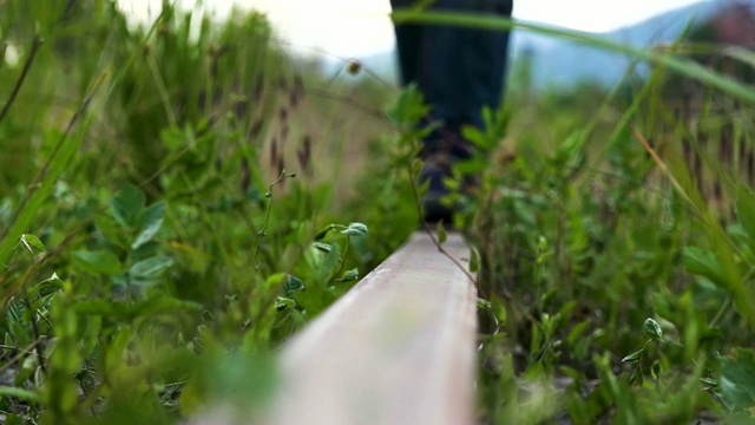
(1) What's the camera's distance to the shoe @ (435, 190), in m?
Solution: 2.20 m
